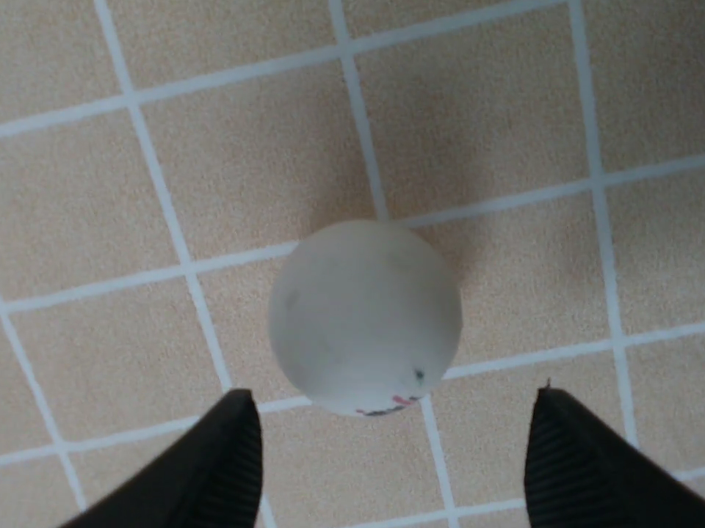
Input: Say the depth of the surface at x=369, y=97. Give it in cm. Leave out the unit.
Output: 14
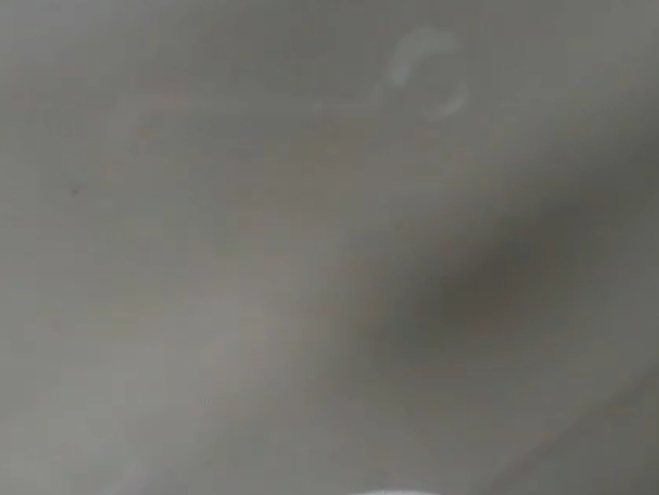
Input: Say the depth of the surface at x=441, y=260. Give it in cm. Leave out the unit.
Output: 18
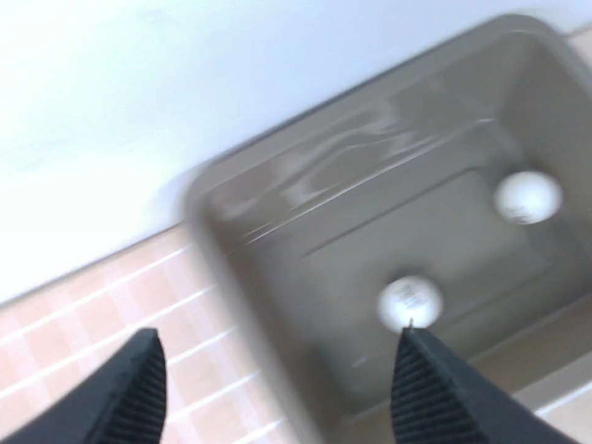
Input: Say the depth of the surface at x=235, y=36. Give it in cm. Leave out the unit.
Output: 27
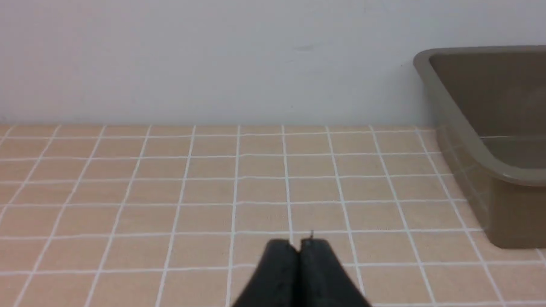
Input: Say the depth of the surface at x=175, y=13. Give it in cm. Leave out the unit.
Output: 53
